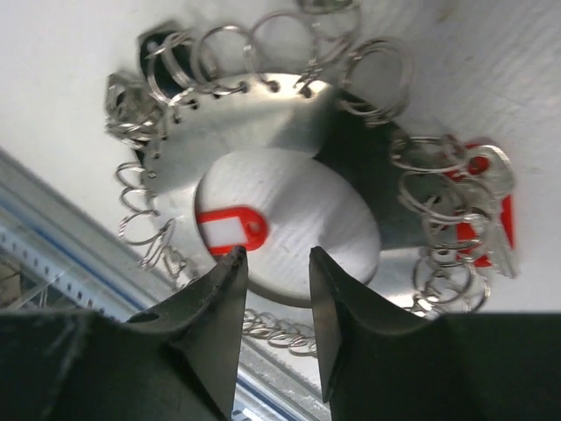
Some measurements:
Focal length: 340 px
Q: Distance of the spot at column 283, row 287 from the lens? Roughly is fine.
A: 18cm
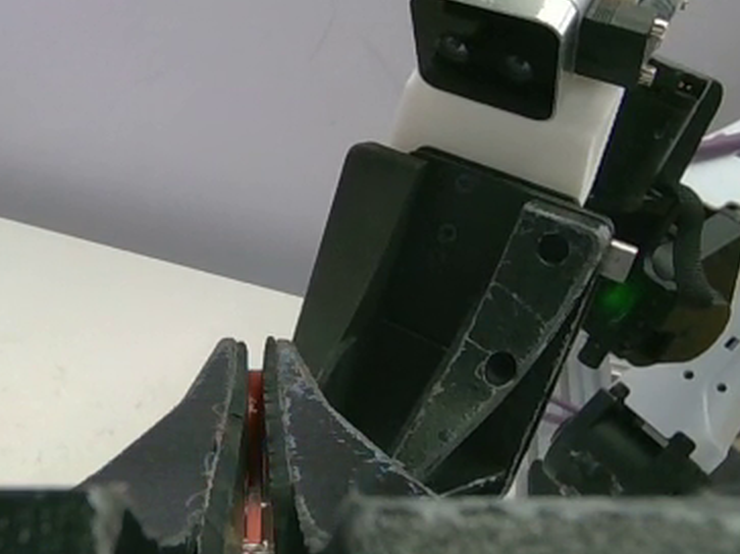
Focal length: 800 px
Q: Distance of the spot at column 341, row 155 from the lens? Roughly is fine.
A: 77cm
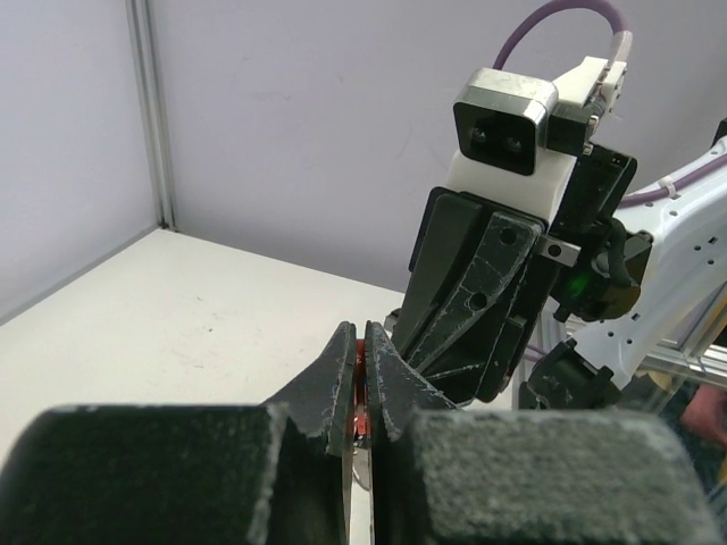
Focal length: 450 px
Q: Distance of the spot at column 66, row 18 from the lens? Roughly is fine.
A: 63cm
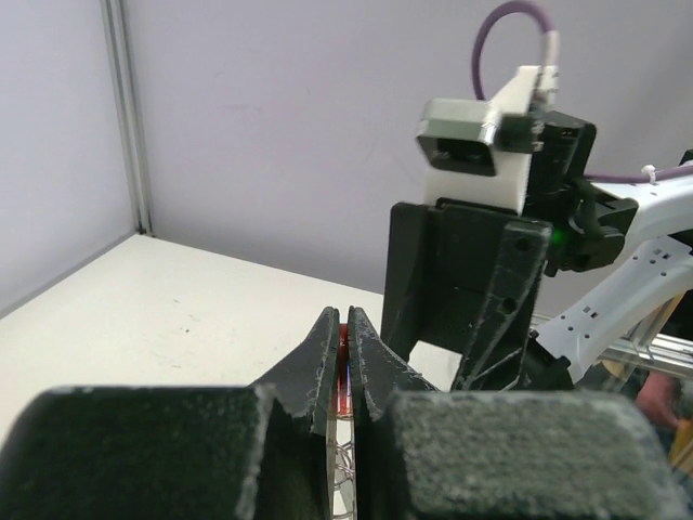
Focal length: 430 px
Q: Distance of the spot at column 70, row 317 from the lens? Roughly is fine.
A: 65cm
